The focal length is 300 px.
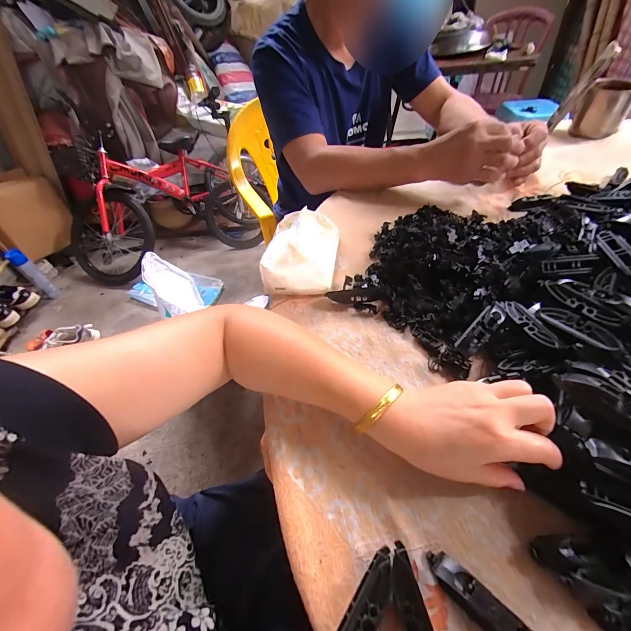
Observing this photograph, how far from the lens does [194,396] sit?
28.2 centimetres

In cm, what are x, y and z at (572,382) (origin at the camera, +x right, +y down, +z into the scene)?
(20.3, 5.3, 23.4)

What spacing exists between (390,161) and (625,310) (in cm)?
39.0

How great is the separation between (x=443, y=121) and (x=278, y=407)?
29.88 inches

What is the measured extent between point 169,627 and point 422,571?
0.575ft

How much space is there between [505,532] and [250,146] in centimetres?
123.9

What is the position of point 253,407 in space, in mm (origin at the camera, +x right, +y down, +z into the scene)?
(-222, 327, 1093)

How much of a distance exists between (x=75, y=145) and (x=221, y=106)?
0.655 metres

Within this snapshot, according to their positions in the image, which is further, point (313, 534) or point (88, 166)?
point (88, 166)

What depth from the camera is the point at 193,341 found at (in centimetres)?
28.7

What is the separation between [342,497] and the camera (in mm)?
255

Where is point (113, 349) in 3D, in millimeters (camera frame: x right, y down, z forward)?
(-161, 27, 244)

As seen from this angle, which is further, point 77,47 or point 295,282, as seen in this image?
point 77,47

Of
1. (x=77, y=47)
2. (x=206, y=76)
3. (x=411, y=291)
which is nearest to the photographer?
(x=411, y=291)

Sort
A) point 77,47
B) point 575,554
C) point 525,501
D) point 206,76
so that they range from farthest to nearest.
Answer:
point 206,76, point 77,47, point 525,501, point 575,554

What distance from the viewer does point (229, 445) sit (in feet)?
3.364

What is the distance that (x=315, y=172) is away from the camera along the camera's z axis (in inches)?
23.06

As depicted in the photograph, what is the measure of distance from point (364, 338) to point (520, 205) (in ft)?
1.208

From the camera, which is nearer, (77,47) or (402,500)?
(402,500)

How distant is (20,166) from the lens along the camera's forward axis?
1.417m

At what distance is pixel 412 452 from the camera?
0.231m

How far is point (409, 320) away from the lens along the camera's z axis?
355 millimetres

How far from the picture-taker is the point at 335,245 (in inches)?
17.85
